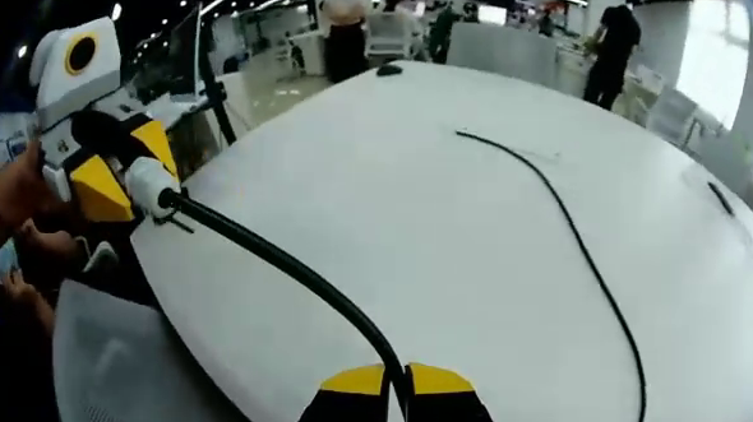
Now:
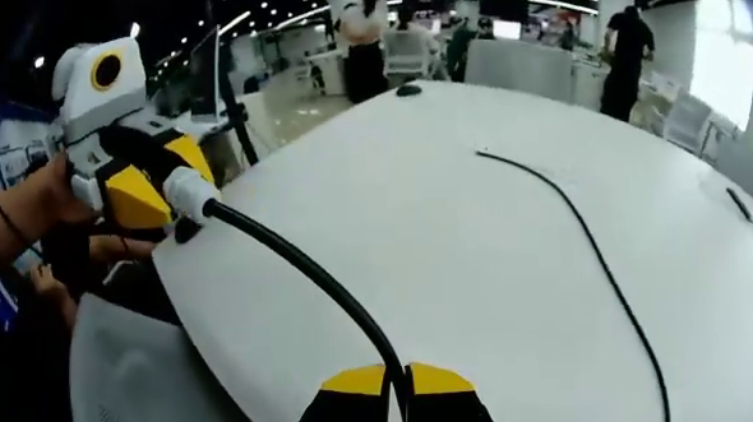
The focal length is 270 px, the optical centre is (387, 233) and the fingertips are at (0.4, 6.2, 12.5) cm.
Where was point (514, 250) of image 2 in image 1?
[497, 234]
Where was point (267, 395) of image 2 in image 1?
[258, 392]
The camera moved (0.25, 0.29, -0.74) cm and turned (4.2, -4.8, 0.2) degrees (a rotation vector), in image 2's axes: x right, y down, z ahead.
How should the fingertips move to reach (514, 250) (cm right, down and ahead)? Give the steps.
Match in image 1: (497, 234)
Lens distortion: too large to triangulate
Depth ≈ 32.1 cm
Right of the camera ≈ 16.4 cm
Down from the camera ≈ 2.1 cm
Offset = (right, down, depth) - fingertips = (16.4, 2.1, 32.1) - (0.4, 6.2, 12.5) = (16.0, -4.1, 19.6) cm
If I closed now, would that point be between the fingertips? no
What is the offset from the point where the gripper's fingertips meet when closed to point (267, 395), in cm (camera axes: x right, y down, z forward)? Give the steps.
Match in image 1: (258, 392)
Lens distortion: too large to triangulate
Depth ≈ 22.2 cm
Right of the camera ≈ -12.4 cm
Down from the camera ≈ 16.8 cm
Offset = (right, down, depth) - fingertips = (-12.4, 16.8, 22.2) - (0.4, 6.2, 12.5) = (-12.8, 10.6, 9.7) cm
If I closed now, would that point be between the fingertips? no
